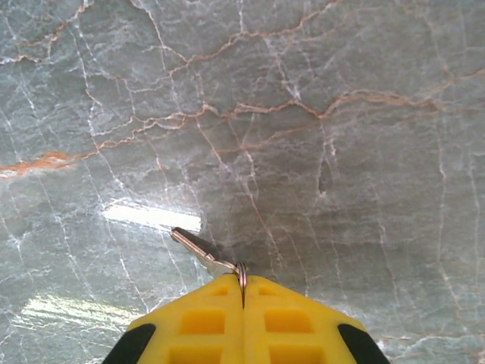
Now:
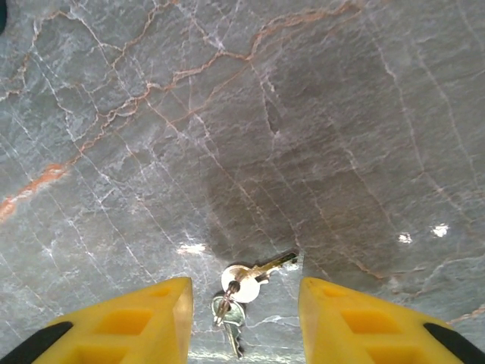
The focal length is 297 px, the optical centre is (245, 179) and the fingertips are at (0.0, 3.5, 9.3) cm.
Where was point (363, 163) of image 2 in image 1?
[391, 240]
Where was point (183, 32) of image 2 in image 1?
[263, 68]
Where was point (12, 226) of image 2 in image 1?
out of view
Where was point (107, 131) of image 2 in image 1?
[139, 137]
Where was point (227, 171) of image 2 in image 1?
[261, 214]
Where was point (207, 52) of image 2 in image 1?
[280, 96]
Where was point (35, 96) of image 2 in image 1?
[58, 72]
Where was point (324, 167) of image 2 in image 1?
[356, 234]
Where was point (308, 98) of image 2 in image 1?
[363, 171]
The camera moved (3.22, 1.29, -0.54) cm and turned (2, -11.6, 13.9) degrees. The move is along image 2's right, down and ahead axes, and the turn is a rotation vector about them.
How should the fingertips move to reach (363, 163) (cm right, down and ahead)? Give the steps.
Match in image 1: (391, 240)
Lens distortion: small
With the camera's turn undone = (391, 240) rotated by (-2, 11.6, -13.9) degrees = (490, 210)
Shift in x = 490 − 363 = 127 px
Pixels from centre = 490 − 245 = 245 px
Depth = (focal length × move right − pixels from centre × move ahead) ÷ shift = (297 × 3.22 − 245 × (-0.54)) ÷ 127 = (956.34 − (-132.3)) ÷ 127 = 1088.64 ÷ 127 = 8.6 cm
Right of the camera = (x − centre x) × depth ÷ focal length = (363 − 245) × 8.6 ÷ 297 = 3.4 cm
Down from the camera = (y − centre y) × depth ÷ focal length = (163 − 179) × 8.6 ÷ 297 = -0.5 cm
Offset = (right, down, depth) − fingertips = (3.4, -0.5, 8.6) − (0.0, 3.5, 9.3) = (3.4, -4.0, -0.7) cm
Between the fingers? no
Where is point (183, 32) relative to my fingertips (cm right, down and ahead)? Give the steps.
Match in image 1: (263, 68)
Lens distortion: small
With the camera's turn undone = (263, 68) rotated by (-2, 11.6, -13.9) degrees = (297, 69)
Shift in x = 297 − 183 = 114 px
Pixels from centre = 297 − 245 = 52 px
Depth = (focal length × move right − pixels from centre × move ahead) ÷ shift = (297 × 3.22 − 52 × (-0.54)) ÷ 114 = (956.34 − (-28.08)) ÷ 114 = 984.42 ÷ 114 = 8.6 cm
Right of the camera = (x − centre x) × depth ÷ focal length = (183 − 245) × 8.6 ÷ 297 = -1.8 cm
Down from the camera = (y − centre y) × depth ÷ focal length = (32 − 179) × 8.6 ÷ 297 = -4.3 cm
Offset = (right, down, depth) − fingertips = (-1.8, -4.3, 8.6) − (0.0, 3.5, 9.3) = (-1.8, -7.8, -0.7) cm
Between the fingers? no
